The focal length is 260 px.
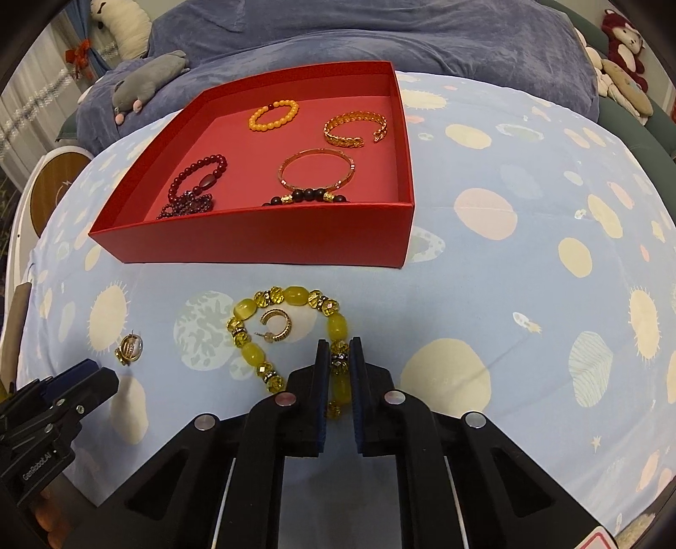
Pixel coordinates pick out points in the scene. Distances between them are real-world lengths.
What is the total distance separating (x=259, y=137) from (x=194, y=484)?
280 millimetres

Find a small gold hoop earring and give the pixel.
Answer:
[277,327]

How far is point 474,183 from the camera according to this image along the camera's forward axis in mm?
169

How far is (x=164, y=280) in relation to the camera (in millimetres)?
163

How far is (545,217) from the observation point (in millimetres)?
149

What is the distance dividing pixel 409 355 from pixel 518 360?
61mm

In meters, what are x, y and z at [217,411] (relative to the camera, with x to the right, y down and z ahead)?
(-0.066, 0.069, 0.119)

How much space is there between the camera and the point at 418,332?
0.127 m

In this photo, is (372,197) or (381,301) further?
(372,197)

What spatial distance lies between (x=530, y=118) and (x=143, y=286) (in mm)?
465

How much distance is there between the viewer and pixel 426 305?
0.133 meters

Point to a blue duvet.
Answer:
[380,38]

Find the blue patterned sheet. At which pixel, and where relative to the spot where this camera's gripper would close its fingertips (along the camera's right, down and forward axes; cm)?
[527, 262], offset (11.9, -5.1, 0.6)

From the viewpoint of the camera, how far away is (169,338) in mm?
142

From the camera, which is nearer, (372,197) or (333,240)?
(333,240)

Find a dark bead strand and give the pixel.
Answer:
[308,196]

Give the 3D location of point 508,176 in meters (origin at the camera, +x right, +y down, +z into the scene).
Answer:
(0.141, -0.089, 0.171)

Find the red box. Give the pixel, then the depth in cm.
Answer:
[262,240], 13.2 cm

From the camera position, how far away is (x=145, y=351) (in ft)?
0.456

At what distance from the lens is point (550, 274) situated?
12.9 cm

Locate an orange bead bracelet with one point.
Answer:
(273, 115)

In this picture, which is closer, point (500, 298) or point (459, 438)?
point (459, 438)

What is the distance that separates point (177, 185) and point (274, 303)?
0.592 feet
